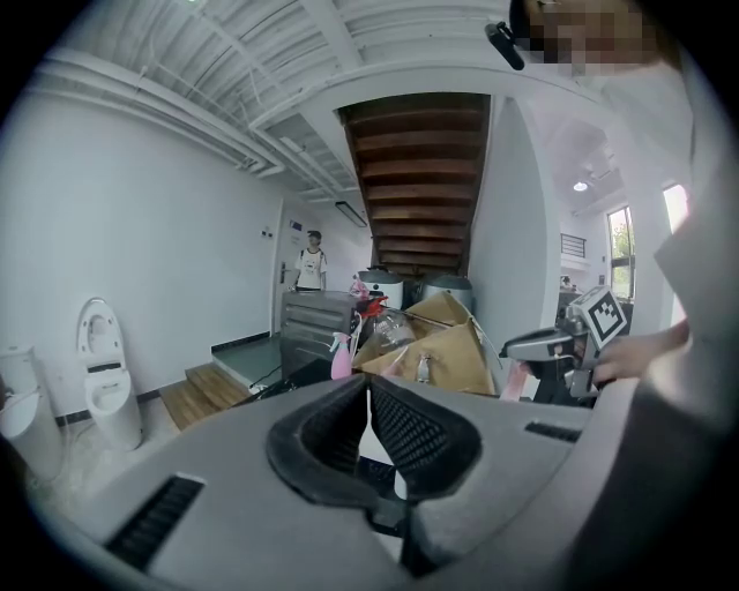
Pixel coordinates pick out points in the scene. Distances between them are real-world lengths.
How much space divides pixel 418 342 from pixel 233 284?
2222 mm

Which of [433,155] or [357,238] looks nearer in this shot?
[433,155]

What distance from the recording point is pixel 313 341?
99.4cm

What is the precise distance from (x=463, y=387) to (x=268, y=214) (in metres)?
2.85

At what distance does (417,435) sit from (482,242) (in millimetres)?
2371

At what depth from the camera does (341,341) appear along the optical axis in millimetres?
677

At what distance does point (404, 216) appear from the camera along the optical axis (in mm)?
2059

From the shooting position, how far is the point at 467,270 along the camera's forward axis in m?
2.54

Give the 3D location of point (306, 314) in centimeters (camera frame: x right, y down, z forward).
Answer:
(-36.6, 13.1, 100.4)

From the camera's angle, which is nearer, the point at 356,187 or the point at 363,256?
the point at 356,187

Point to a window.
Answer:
(620, 236)

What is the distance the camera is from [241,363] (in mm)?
1583

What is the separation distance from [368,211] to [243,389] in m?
2.38

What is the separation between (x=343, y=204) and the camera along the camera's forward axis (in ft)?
9.76

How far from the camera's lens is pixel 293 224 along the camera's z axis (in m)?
2.72

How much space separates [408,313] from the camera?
1.12 metres

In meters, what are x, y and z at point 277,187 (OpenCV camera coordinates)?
(-1.362, -1.596, 2.234)

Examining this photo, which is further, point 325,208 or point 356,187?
point 325,208
